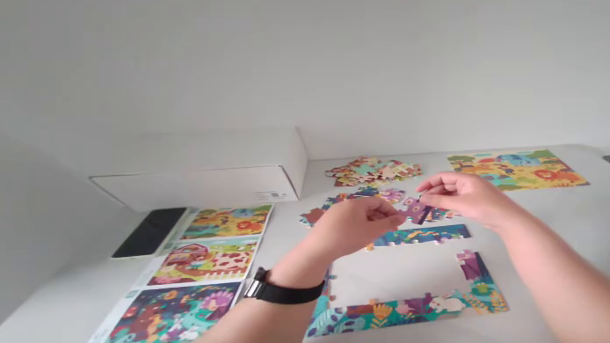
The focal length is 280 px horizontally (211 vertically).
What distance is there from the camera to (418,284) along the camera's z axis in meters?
0.386

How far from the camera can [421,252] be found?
0.446 meters

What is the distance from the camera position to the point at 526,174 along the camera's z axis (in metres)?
0.588

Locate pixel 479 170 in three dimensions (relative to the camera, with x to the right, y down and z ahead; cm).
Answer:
(44.6, -1.9, 64.6)

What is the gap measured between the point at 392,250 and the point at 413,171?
1.041 ft

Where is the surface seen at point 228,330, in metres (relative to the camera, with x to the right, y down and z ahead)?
(-0.074, 0.199, 0.271)

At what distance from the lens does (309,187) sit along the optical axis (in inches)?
28.90

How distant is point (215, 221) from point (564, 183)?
82.0 centimetres

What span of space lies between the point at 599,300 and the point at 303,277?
0.333 m

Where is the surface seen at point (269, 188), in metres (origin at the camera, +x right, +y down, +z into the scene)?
(-0.075, 0.054, 0.707)

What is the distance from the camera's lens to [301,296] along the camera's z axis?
0.290m

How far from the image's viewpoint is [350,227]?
31.5cm

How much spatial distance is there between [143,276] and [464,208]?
1.905ft

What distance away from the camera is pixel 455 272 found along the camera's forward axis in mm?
383

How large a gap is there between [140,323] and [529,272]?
57.2 cm

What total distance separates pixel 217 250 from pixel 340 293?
27.6 cm

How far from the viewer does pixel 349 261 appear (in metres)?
0.475

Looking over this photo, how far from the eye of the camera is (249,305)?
0.937 feet
